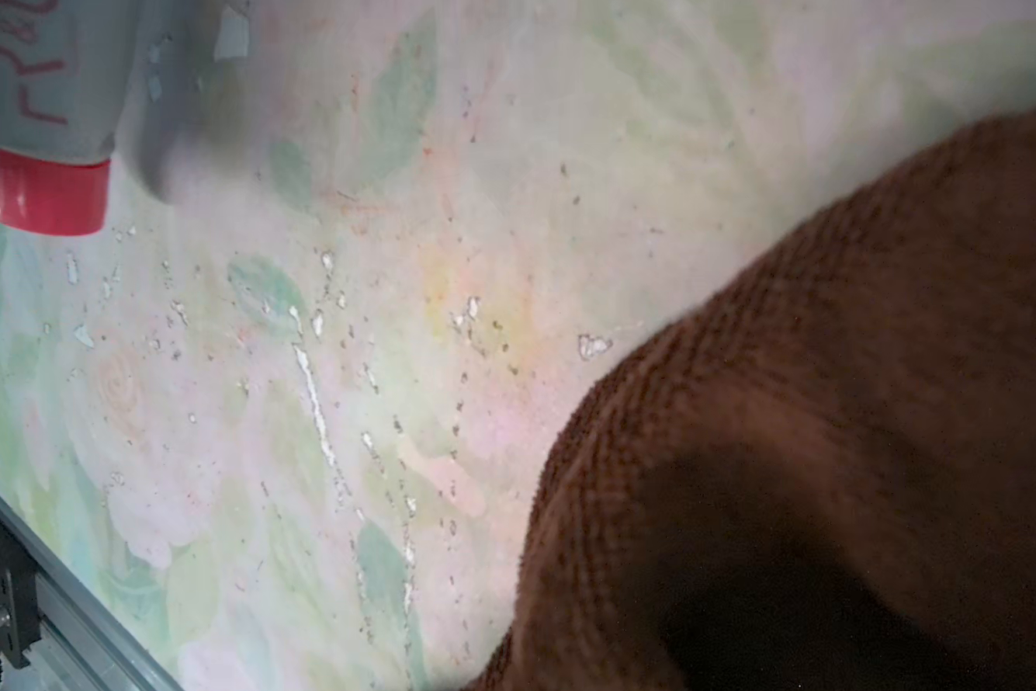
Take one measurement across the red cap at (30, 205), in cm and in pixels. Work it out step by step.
Physical span ≈ 1.9 cm
Endpoints: (27, 232), (38, 159)
Span in pixels = √((38 - 27)² + (232 - 159)²) = 74 px
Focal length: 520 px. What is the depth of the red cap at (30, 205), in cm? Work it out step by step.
Depth = focal length · physical span / span in pixels = 520 · 1.9 / 74 = 13.4 cm
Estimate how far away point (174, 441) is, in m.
0.189
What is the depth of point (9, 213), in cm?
13.7
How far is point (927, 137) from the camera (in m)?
0.074
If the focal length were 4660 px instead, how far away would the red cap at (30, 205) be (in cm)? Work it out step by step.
Depth = focal length · physical span / span in pixels = 4660 · 1.9 / 74 = 119.6 cm
